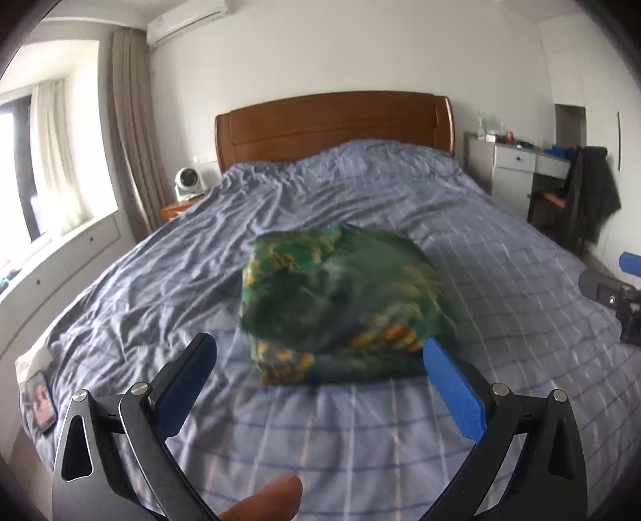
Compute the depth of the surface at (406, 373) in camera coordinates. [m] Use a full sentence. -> The surface at (406, 373) is at a depth of 0.281m.
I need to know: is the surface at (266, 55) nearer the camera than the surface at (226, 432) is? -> no
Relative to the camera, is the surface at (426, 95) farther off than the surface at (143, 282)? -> yes
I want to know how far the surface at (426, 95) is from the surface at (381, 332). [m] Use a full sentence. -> The actual distance between the surface at (426, 95) and the surface at (381, 332) is close to 1.891m.
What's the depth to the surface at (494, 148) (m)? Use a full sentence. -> The distance between the lens and the surface at (494, 148) is 1.200m.
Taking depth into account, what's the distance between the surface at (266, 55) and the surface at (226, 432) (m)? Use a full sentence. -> A straight line from the surface at (266, 55) to the surface at (226, 432) would be 2.165m long.
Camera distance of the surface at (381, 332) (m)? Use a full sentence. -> The z-distance from the camera to the surface at (381, 332) is 0.248m.
